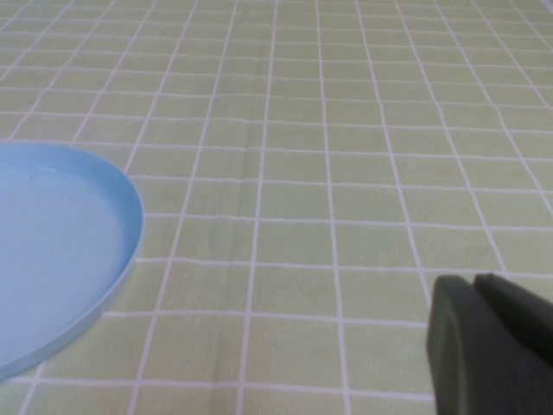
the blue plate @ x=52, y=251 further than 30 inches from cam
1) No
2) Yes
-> 1
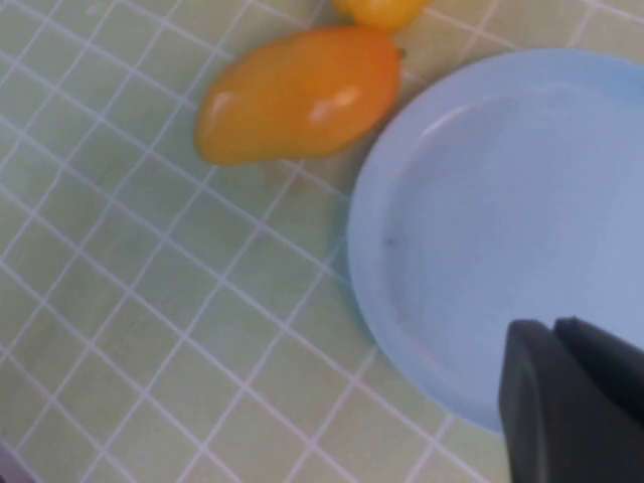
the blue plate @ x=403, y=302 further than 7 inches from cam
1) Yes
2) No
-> 1
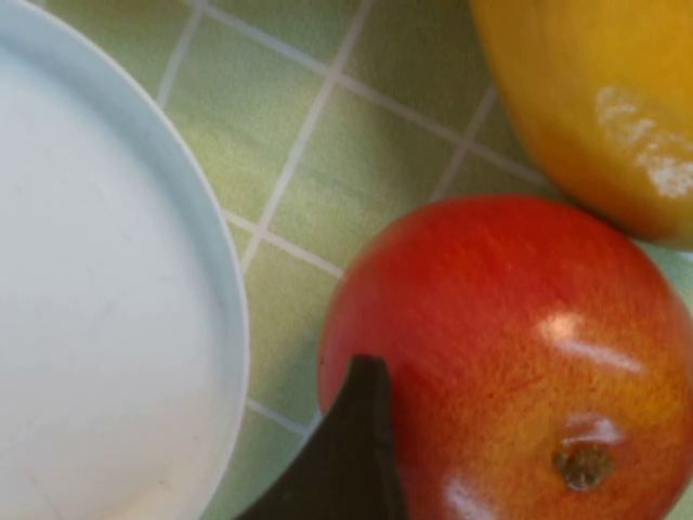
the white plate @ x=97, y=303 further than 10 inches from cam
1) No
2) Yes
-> 1
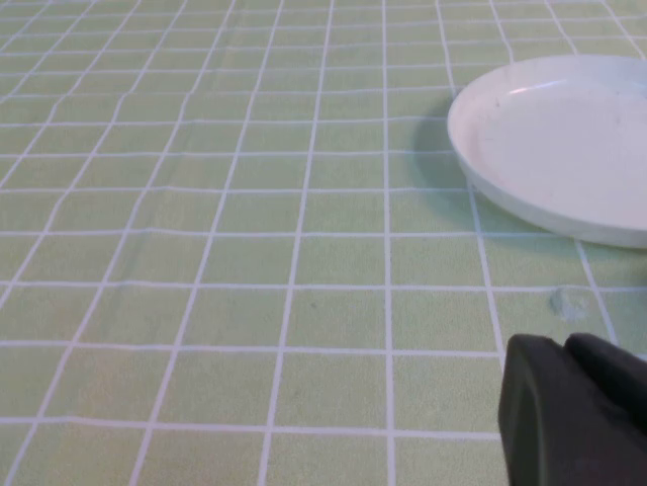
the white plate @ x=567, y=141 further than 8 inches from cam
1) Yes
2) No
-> 1
